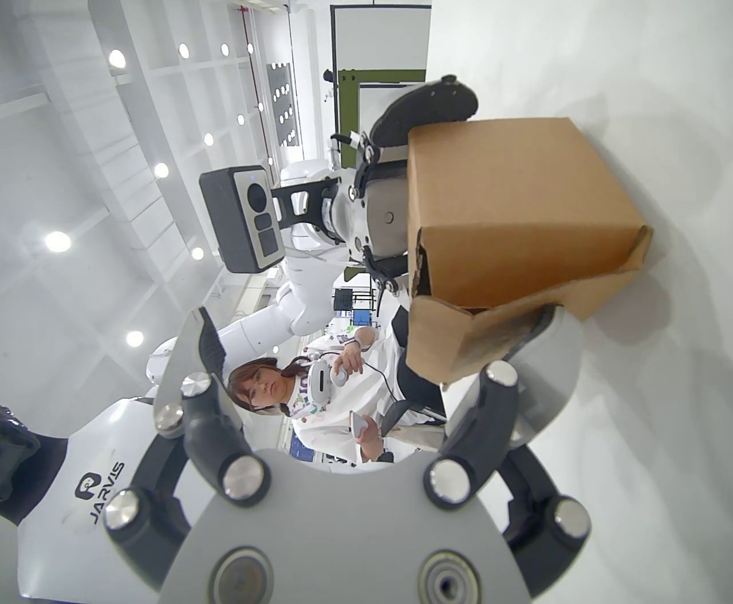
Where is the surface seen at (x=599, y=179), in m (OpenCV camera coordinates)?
(0.097, -0.043, 0.105)

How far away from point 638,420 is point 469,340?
8.4 cm

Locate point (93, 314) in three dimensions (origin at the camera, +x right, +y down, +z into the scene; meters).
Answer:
(-3.819, 0.420, 3.661)

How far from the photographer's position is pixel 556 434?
155mm

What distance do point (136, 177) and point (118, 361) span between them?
2914mm

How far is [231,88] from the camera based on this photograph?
574.1 centimetres

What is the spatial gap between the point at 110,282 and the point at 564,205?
542.1 centimetres

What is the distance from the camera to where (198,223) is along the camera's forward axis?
510.0 cm

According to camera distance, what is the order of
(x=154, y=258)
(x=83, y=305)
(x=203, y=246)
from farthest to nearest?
(x=203, y=246) > (x=154, y=258) > (x=83, y=305)

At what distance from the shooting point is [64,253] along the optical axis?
10.972 ft

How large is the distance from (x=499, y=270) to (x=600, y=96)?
0.341 feet

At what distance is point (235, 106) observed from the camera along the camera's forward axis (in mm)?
5892

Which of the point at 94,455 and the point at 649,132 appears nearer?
the point at 649,132

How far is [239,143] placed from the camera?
612.3 centimetres

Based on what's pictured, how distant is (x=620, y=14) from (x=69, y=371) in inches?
204.57

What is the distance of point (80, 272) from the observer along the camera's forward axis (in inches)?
138.96

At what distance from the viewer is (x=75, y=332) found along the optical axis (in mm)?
3369

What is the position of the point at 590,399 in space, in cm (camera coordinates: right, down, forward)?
(11.7, 5.8, 13.0)

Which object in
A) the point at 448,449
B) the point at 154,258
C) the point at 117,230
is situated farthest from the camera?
the point at 154,258

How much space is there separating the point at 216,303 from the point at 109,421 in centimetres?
582.6

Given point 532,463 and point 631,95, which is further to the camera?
point 631,95

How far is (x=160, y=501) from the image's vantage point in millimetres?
62

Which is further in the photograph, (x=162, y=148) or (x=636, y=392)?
(x=162, y=148)
